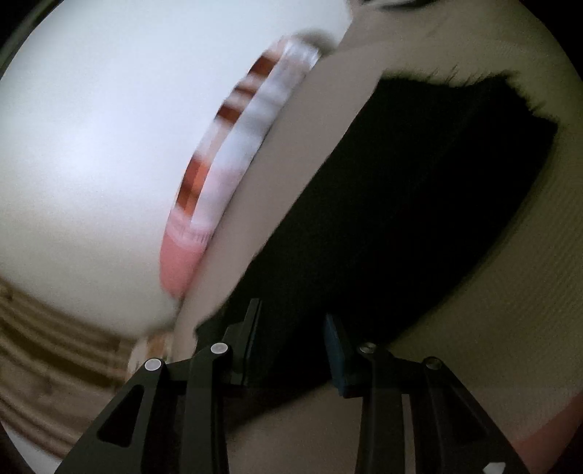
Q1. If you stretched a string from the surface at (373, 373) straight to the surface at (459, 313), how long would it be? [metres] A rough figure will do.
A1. Roughly 0.07 metres.

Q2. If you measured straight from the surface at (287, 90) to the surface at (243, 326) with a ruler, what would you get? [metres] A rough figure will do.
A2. Close to 0.56 metres.

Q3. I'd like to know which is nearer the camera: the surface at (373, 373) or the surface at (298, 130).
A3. It's the surface at (373, 373).

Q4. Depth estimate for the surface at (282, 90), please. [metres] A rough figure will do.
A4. 0.46 metres, roughly.

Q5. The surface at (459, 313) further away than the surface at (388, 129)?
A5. no

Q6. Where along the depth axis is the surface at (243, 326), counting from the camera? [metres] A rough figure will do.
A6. The camera is 0.10 metres from the surface at (243, 326).

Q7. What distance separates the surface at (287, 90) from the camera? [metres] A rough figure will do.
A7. 0.46 metres or so.

